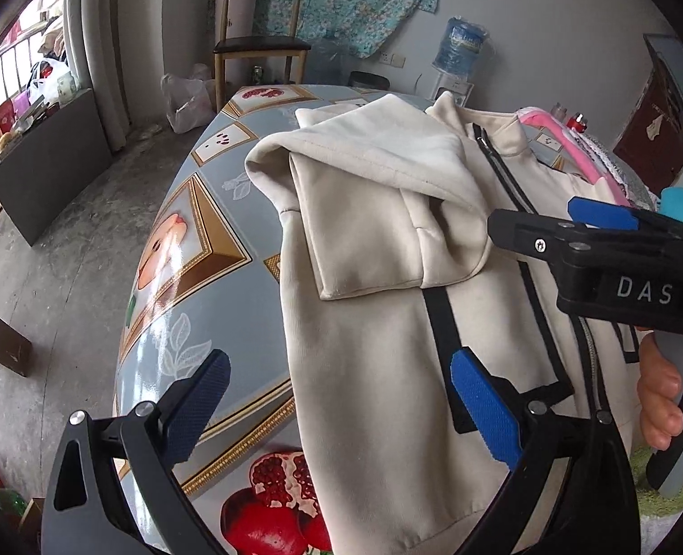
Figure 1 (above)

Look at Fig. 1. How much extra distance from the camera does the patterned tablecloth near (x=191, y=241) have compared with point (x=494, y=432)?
It's 0.112 metres deeper.
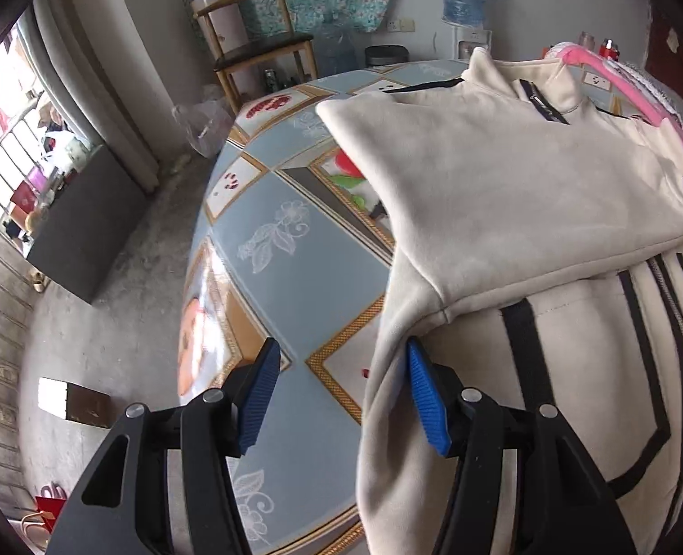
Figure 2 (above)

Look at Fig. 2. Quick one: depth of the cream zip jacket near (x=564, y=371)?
It's 0.096 metres away.
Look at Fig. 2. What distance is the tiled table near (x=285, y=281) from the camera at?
That's 0.163 metres.
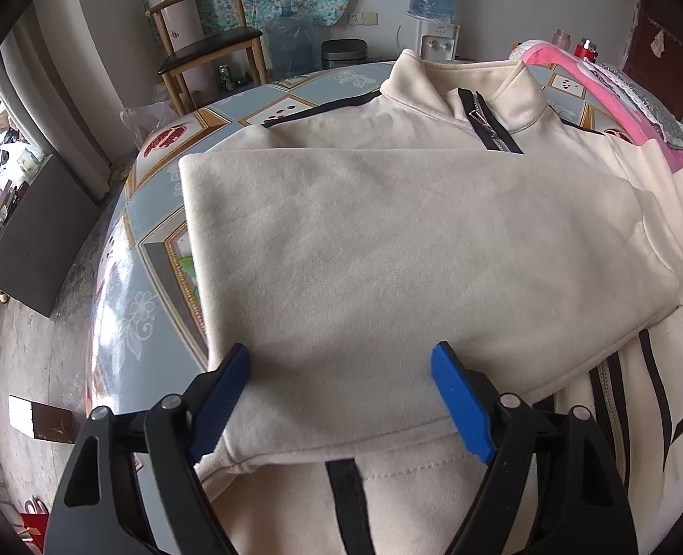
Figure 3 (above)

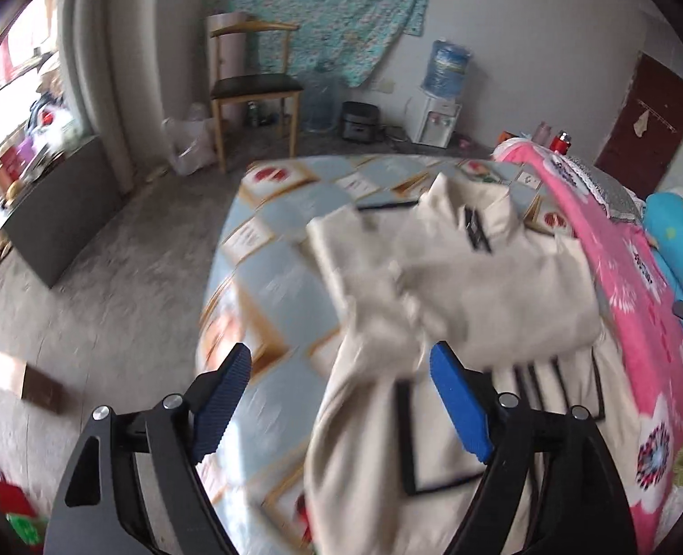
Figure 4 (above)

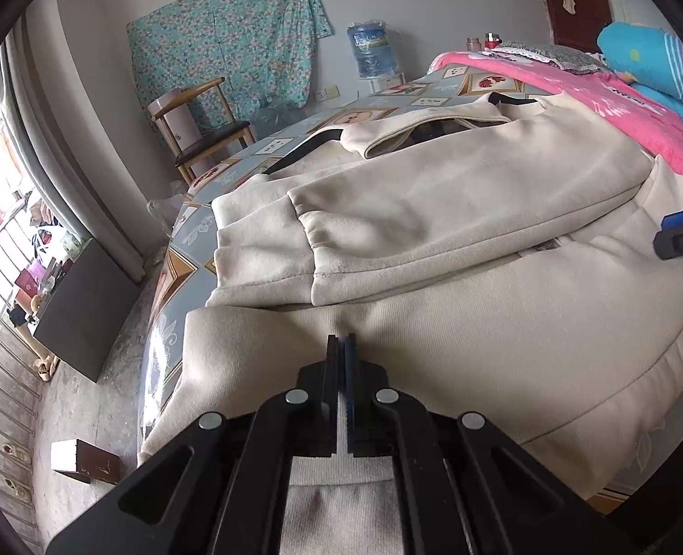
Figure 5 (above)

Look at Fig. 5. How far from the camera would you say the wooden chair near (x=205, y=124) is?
Around 1.521 metres.
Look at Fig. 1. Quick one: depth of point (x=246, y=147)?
It's 0.249 metres away.
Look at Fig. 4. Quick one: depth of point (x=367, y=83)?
The camera is 1.525 metres from point (x=367, y=83).
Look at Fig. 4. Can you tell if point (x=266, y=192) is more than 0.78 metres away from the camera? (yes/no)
No.
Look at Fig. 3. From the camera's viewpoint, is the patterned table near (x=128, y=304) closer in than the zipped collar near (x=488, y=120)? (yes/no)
Yes.
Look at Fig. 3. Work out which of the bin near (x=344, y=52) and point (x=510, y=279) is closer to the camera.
Point (x=510, y=279) is nearer.
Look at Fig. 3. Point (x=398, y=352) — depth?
Roughly 0.115 metres.
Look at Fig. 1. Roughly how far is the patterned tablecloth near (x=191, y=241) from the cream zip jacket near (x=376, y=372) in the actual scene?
The distance is about 0.153 metres.
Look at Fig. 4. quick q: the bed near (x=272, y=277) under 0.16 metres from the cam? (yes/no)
No.
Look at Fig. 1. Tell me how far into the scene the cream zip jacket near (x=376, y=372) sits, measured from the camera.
About 0.139 metres from the camera.
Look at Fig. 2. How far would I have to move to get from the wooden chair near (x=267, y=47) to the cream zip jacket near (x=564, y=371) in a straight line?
About 1.215 metres, straight-line.
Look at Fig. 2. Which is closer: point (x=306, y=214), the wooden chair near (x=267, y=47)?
The closer one is point (x=306, y=214).
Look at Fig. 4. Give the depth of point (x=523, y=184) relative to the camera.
It's about 0.540 metres away.
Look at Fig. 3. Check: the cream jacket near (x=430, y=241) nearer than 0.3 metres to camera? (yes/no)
Yes.
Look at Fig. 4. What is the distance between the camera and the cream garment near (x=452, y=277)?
Around 0.324 metres.
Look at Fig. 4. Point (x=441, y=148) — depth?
Maybe 1.670 metres.
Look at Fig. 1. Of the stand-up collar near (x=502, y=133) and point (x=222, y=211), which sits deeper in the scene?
The stand-up collar near (x=502, y=133), I'd say.
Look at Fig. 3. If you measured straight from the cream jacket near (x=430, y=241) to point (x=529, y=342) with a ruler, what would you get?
Roughly 0.074 metres in a straight line.
